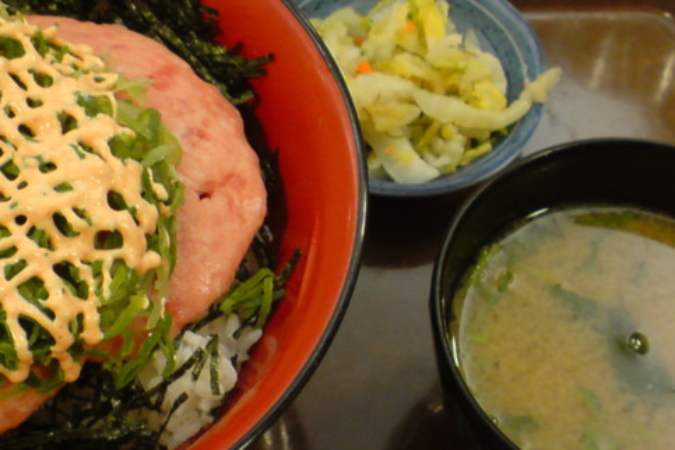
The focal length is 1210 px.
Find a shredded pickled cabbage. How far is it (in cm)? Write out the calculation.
Location: (424, 83)
Edge pixels: (348, 10), (488, 150)
Apparent size = √((488 - 348)² + (150 - 10)²) = 198 px
True size ≈ 6.5 cm
Distance from the camera = focal length · true size / apparent size = 1210 · 6.5 / 198 = 39.7 cm
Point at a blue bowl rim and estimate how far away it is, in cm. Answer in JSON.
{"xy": [505, 21], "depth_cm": 41.1}
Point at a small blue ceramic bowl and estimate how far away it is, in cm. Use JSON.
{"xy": [464, 18], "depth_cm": 41.9}
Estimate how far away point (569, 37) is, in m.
0.426
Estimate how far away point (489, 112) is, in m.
0.390
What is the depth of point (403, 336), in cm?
36.4
